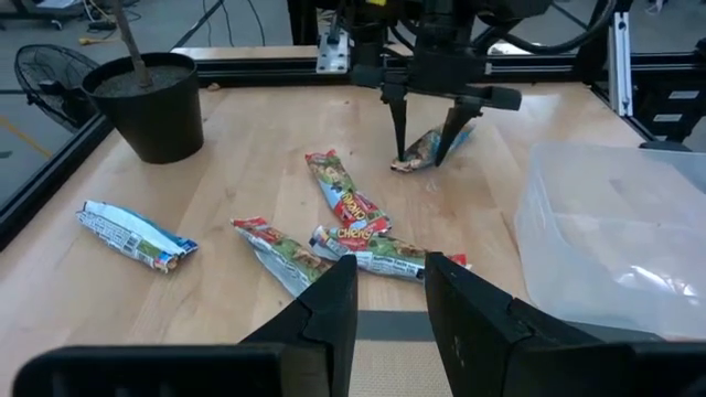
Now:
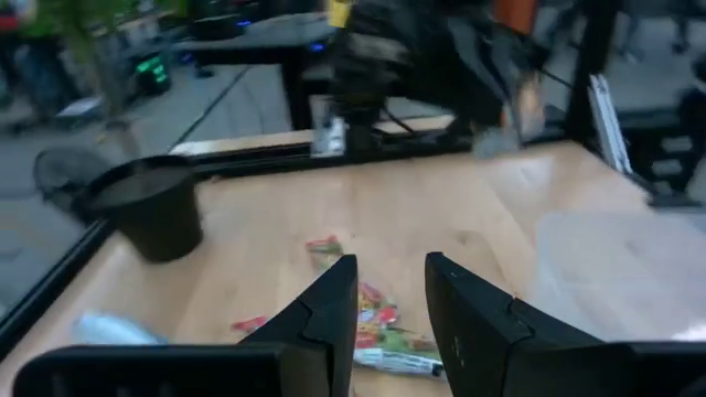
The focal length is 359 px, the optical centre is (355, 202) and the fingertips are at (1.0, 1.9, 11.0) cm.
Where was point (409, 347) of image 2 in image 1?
[398, 253]
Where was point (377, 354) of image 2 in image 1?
[367, 257]
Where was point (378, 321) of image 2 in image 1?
[371, 230]
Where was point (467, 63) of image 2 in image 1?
out of view
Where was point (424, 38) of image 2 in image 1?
out of view
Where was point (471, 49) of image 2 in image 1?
out of view
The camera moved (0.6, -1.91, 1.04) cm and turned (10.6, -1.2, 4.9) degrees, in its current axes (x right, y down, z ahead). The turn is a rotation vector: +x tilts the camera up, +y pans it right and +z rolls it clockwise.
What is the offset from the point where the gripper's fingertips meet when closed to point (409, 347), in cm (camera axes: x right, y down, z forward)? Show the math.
Same point in image 1: (398, 253)
Lens distortion: small
Corrected for the turn = (398, 253) rotated by (-10.6, 1.2, -4.9) degrees = (415, 319)
Disparity in y = 319 - 347 = -28 px
Pixels from centre = 319 - 202 = 117 px
Depth = (focal length × move down - pixels from centre × move ahead) / disparity = (359 × (-1.91) - 117 × 1.04) / (-28) = (-685.69 - 121.68) / (-28) = -807.37 / (-28) = 28.8 cm
Right of the camera = (x - centre x) × depth / focal length = (409 - 355) × 28.8 / 359 = 4.3 cm
Down from the camera = (y - centre y) × depth / focal length = (347 - 202) × 28.8 / 359 = 11.6 cm
Offset = (right, down, depth) - fingertips = (4.3, 11.6, 28.8) - (1.0, 1.9, 11.0) = (3.3, 9.7, 17.8) cm
Between the fingers? no
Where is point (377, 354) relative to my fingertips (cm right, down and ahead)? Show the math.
Same point in image 1: (367, 257)
Lens distortion: small
Corrected for the turn = (367, 257) rotated by (-10.6, 1.2, -4.9) degrees = (383, 326)
Disparity in y = 326 - 354 = -28 px
Pixels from centre = 326 - 202 = 124 px
Depth = (focal length × move down - pixels from centre × move ahead) / disparity = (359 × (-1.91) - 124 × 1.04) / (-28) = (-685.69 - 128.96) / (-28) = -814.65 / (-28) = 29.1 cm
Right of the camera = (x - centre x) × depth / focal length = (377 - 355) × 29.1 / 359 = 1.8 cm
Down from the camera = (y - centre y) × depth / focal length = (354 - 202) × 29.1 / 359 = 12.3 cm
Offset = (right, down, depth) - fingertips = (1.8, 12.3, 29.1) - (1.0, 1.9, 11.0) = (0.8, 10.4, 18.1) cm
Between the fingers? no
